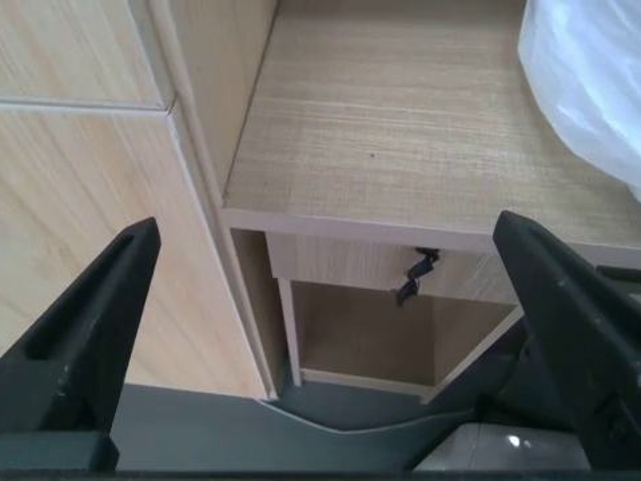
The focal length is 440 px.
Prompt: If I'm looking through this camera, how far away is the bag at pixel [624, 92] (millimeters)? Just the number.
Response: 318

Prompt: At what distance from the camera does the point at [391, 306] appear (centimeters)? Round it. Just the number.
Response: 90

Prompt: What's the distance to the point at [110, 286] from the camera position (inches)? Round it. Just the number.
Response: 4

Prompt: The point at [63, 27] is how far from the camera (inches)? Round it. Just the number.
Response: 8

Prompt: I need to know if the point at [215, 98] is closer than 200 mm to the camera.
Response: No.

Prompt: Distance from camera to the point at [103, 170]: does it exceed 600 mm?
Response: No.

